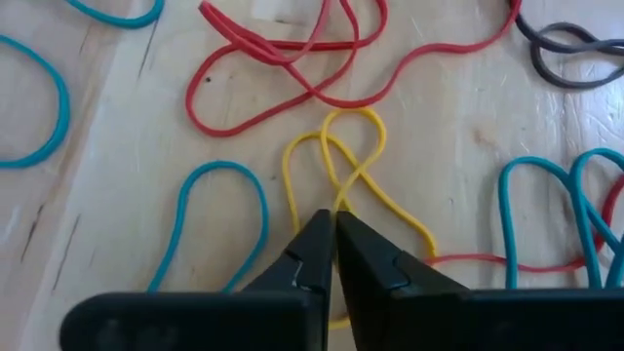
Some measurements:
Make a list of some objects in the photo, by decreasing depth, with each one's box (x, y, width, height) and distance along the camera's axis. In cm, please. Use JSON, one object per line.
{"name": "red rubber band", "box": [185, 0, 337, 137], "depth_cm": 12.4}
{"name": "blue rubber band", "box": [66, 0, 99, 29], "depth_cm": 12.1}
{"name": "red rubber band", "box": [425, 176, 199, 98], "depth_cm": 12.0}
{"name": "blue rubber band", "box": [498, 149, 126, 140], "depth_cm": 11.5}

